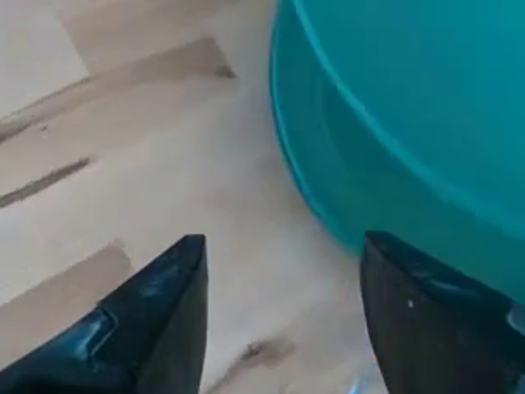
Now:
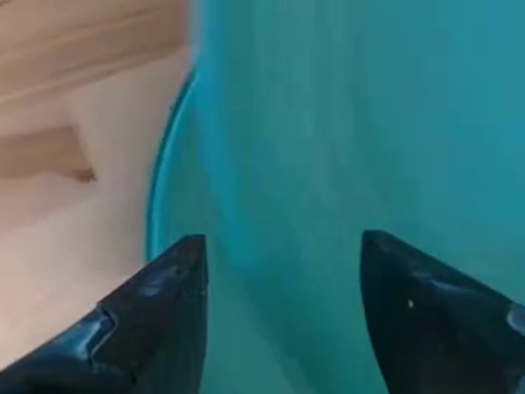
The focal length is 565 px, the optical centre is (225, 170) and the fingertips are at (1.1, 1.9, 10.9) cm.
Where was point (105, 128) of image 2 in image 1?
[234, 39]
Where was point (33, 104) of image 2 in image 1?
[183, 28]
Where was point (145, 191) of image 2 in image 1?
[265, 82]
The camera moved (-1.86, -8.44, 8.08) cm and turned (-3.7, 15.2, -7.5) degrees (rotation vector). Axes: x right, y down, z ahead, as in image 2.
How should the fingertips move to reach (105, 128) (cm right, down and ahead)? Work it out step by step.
Same point in image 1: (234, 39)
Lens distortion: small
Corrected for the turn = (234, 39) rotated by (3.7, -15.2, 7.5) degrees = (101, -12)
Disparity in y = -12 - 128 = -140 px
Pixels from centre = -12 - 170 = -182 px
Depth = (focal length * move down - pixels from centre * move ahead) / disparity = (565 * (-8.44) - (-182) * 8.08) / (-140) = (-4768.6 - (-1470.56)) / (-140) = -3298.04 / (-140) = 23.6 cm
Right of the camera = (x - centre x) * depth / focal length = (105 - 225) * 23.6 / 565 = -5.0 cm
Down from the camera = (y - centre y) * depth / focal length = (128 - 170) * 23.6 / 565 = -1.8 cm
From the fingertips = (right, down, depth) - fingertips = (-5.0, -1.8, 23.6) - (1.1, 1.9, 10.9) = (-6.1, -3.7, 12.7) cm
Would the fingertips close on that exact spot? no
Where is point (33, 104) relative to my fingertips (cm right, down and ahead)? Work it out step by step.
Same point in image 1: (183, 28)
Lens distortion: small
Corrected for the turn = (183, 28) rotated by (3.7, -15.2, 7.5) degrees = (47, -35)
Disparity in y = -35 - 104 = -139 px
Pixels from centre = -35 - 170 = -205 px
Depth = (focal length * move down - pixels from centre * move ahead) / disparity = (565 * (-8.44) - (-205) * 8.08) / (-139) = (-4768.6 - (-1656.4)) / (-139) = -3112.2 / (-139) = 22.4 cm
Right of the camera = (x - centre x) * depth / focal length = (33 - 225) * 22.4 / 565 = -7.6 cm
Down from the camera = (y - centre y) * depth / focal length = (104 - 170) * 22.4 / 565 = -2.6 cm
From the fingertips = (right, down, depth) - fingertips = (-7.6, -2.6, 22.4) - (1.1, 1.9, 10.9) = (-8.7, -4.5, 11.5) cm
Would the fingertips close on that exact spot? no
